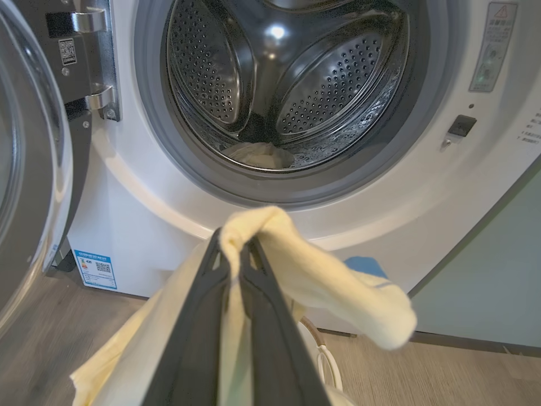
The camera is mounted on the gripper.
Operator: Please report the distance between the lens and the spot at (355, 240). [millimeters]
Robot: Approximately 426 millimeters.
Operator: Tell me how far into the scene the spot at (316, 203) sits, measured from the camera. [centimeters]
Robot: Approximately 41 centimeters.
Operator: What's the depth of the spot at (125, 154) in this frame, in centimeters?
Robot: Approximately 35 centimeters.
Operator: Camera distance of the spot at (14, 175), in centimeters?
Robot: Approximately 20 centimeters.
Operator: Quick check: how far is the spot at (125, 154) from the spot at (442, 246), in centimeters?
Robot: Approximately 47 centimeters.
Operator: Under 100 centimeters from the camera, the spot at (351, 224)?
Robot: Yes.
